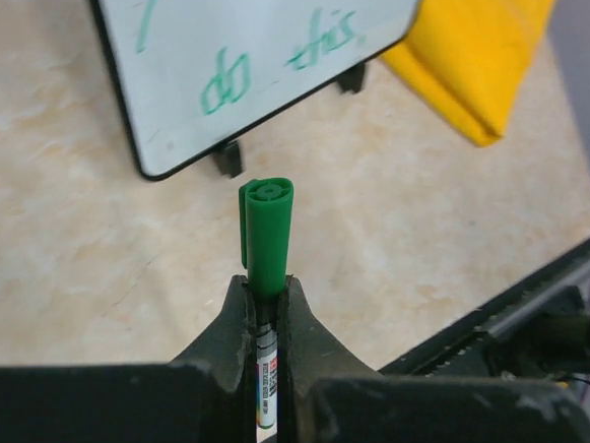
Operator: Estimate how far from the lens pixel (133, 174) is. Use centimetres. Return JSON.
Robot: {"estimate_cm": 31.0}
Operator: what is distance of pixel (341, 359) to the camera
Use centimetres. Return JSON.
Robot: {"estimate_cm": 8.2}
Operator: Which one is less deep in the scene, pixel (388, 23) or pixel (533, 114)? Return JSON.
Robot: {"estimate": "pixel (388, 23)"}
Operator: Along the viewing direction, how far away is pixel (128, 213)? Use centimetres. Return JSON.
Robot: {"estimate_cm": 30.4}
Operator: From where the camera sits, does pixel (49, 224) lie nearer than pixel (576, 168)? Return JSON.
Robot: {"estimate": true}
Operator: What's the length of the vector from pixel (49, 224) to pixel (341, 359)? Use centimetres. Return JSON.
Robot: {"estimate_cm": 25.9}
